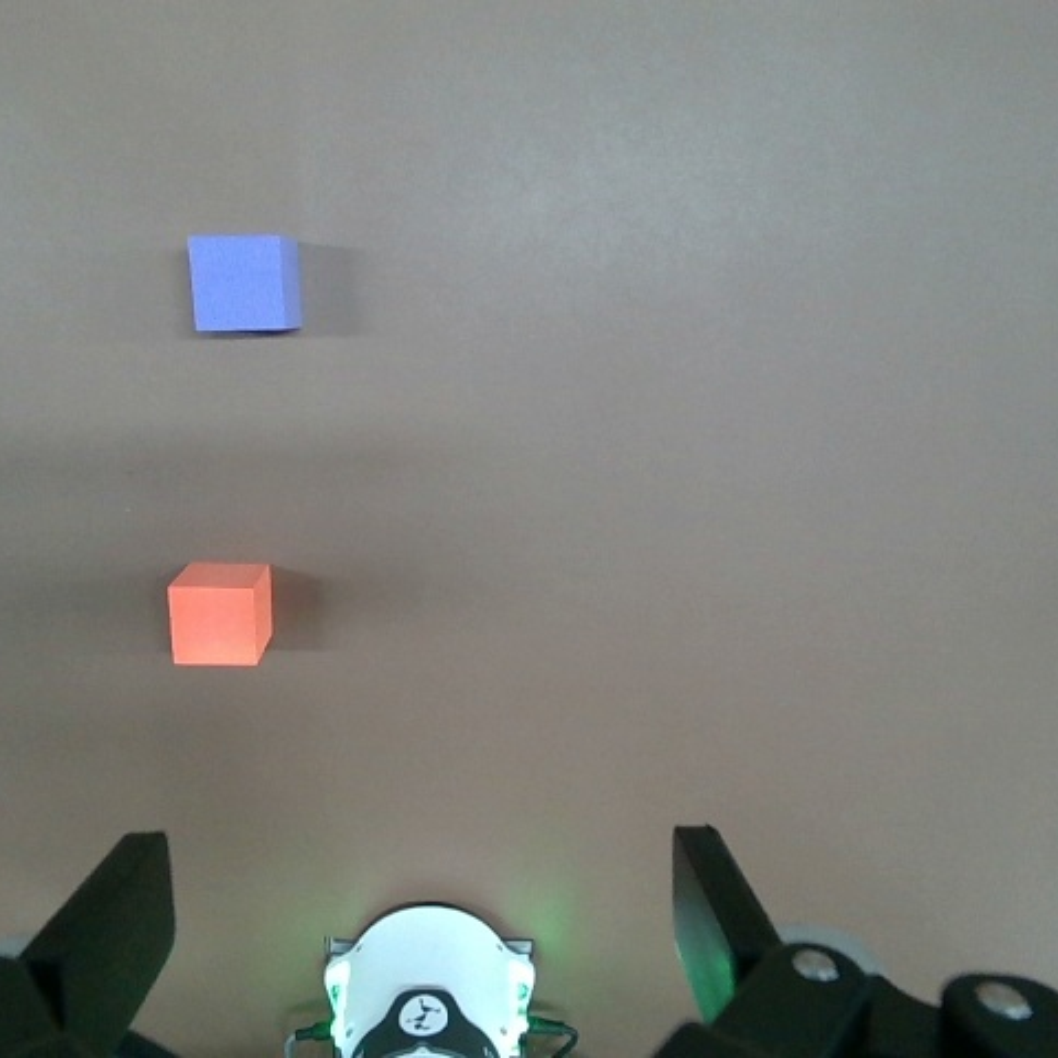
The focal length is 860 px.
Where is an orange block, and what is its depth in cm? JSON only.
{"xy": [221, 600], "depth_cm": 61.7}
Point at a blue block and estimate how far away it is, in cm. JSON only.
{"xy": [245, 281], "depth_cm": 55.6}
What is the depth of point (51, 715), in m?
0.705
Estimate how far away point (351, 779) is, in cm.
72.5
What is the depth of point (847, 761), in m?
0.726
